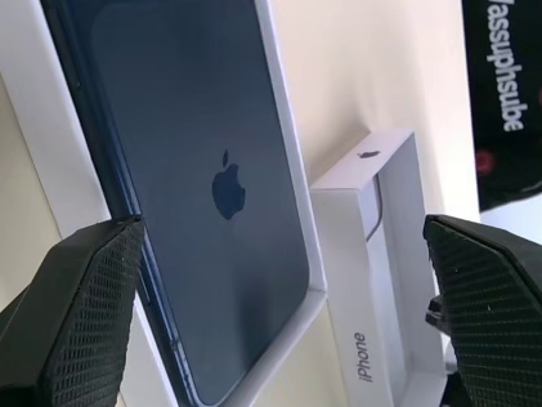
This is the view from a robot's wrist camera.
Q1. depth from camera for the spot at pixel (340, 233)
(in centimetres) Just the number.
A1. 24.5

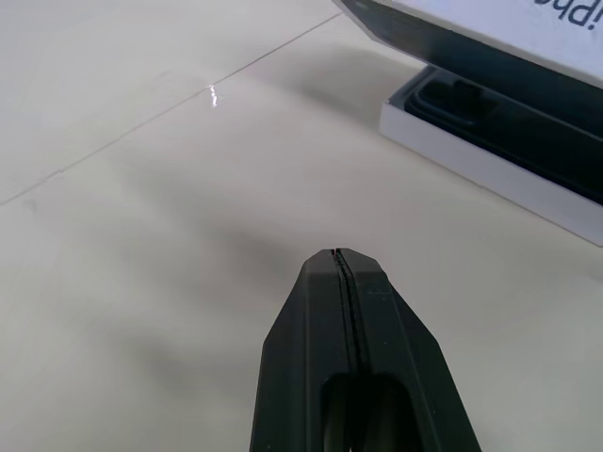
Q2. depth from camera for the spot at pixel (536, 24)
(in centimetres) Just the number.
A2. 11.7

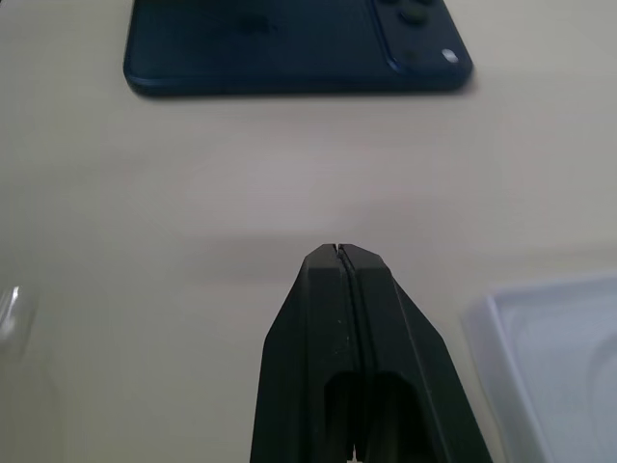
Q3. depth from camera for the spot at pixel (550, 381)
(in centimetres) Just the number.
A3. 11.6

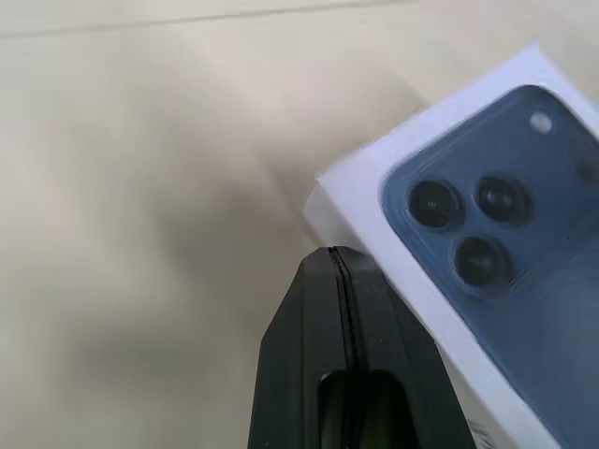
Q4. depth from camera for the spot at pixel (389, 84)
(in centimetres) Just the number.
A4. 18.0

